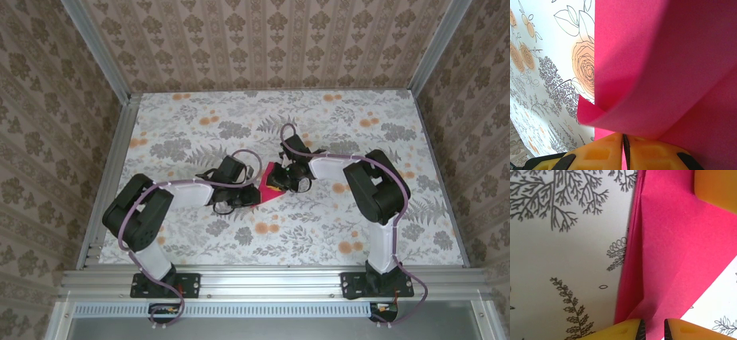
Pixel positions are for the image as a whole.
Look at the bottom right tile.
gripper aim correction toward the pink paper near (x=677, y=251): Right 1 cm, then up 3 cm.
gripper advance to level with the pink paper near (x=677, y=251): 2 cm.
